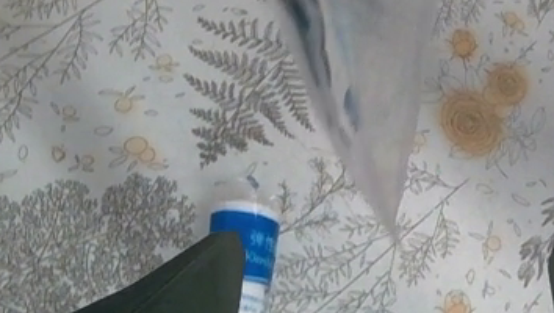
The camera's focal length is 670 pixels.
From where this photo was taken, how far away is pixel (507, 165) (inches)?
Approximately 15.8 in.
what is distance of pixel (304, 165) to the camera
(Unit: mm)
Approximately 381 mm.
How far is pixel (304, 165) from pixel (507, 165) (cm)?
Approximately 12.8 cm.
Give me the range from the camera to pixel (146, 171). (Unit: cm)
Approximately 36.8 cm.
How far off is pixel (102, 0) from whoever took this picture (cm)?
Approximately 39.8 cm.
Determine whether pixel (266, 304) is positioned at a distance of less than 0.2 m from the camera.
Nope.
